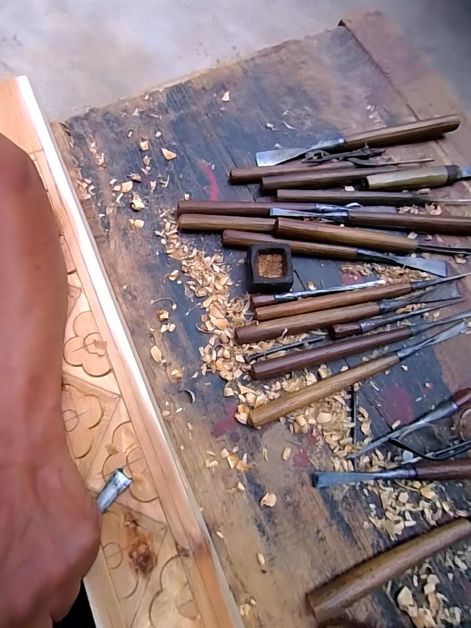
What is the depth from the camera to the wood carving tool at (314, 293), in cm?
33.0
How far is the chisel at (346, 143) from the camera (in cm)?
37.8
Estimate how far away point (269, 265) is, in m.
0.315
